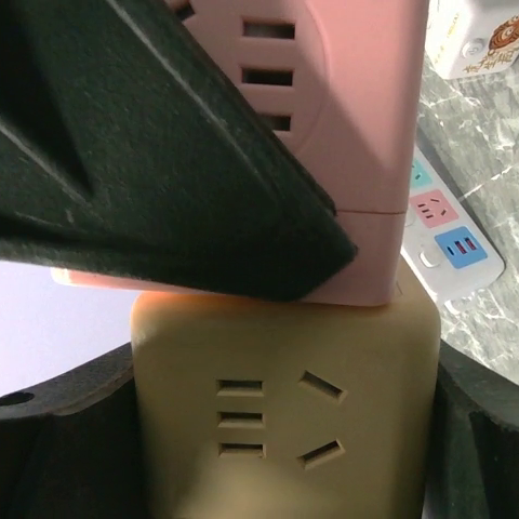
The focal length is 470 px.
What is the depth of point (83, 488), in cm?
7.0
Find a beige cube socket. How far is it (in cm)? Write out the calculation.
Pixel: (284, 388)
Edges: (137, 391), (433, 391)
Size in the image = 433 - 137 = 296 px
Actual size: about 5.3 cm
Depth = focal length * actual size / size in the image = 470 * 5.3 / 296 = 8.4 cm
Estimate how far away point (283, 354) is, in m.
0.08
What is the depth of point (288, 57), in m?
0.07
